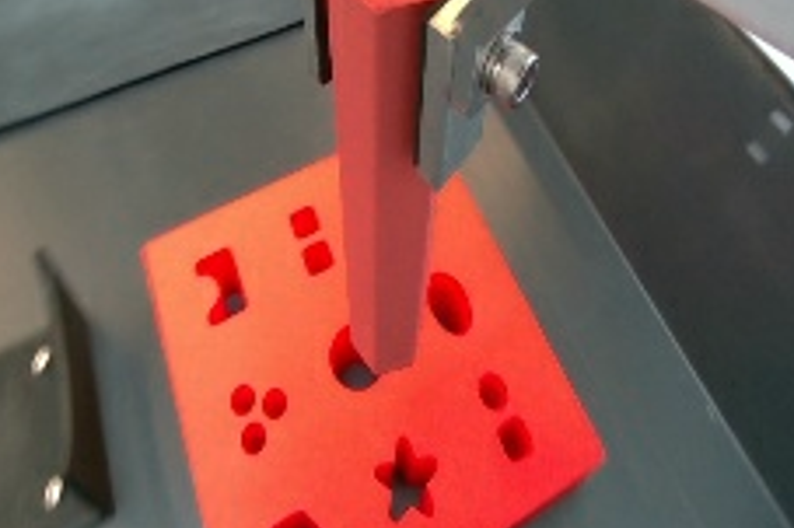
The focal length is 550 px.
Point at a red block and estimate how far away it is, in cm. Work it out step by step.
Location: (302, 456)
Opposite edges: (194, 470), (526, 305)
Size in the image = √((526 − 194)² + (470 − 305)²) = 371 px
True size ≈ 22.4 cm
Distance from the camera = focal length × true size ÷ size in the image = 550 × 22.4 ÷ 371 = 33.2 cm
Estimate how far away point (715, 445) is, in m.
0.38
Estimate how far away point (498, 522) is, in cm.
30.9
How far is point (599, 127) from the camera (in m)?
0.44
